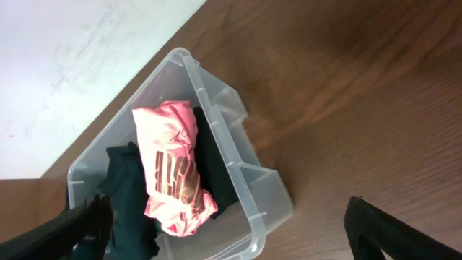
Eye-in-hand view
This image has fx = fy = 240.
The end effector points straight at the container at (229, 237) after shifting 0.0cm to the right and 24.7cm down.
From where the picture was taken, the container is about 38.1cm away.
